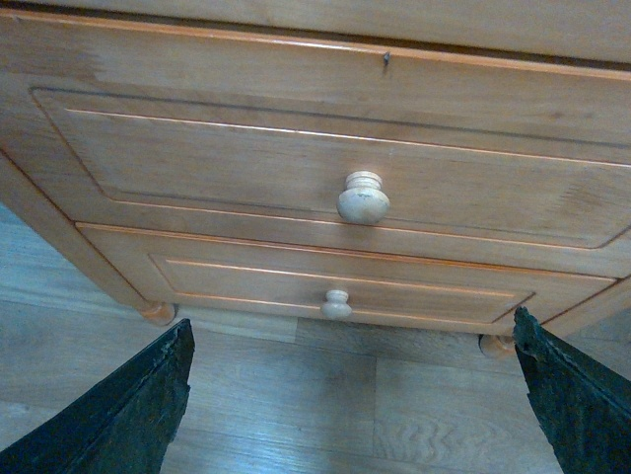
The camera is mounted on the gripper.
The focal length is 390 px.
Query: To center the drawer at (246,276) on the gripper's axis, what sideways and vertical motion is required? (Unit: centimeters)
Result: Left: 6 centimeters and down: 11 centimeters
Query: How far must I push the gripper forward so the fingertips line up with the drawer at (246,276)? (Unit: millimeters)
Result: About 183 millimeters
